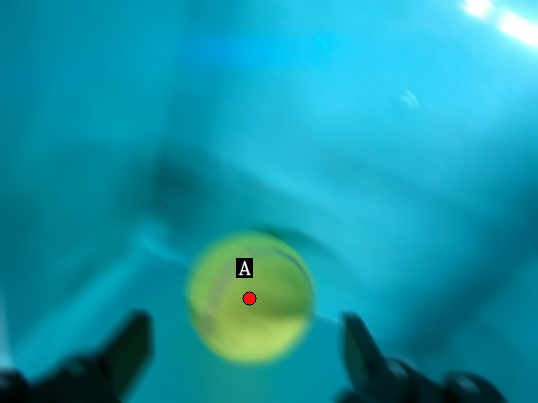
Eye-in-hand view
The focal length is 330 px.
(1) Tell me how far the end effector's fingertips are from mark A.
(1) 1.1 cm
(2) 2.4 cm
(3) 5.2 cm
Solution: (1) 1.1 cm
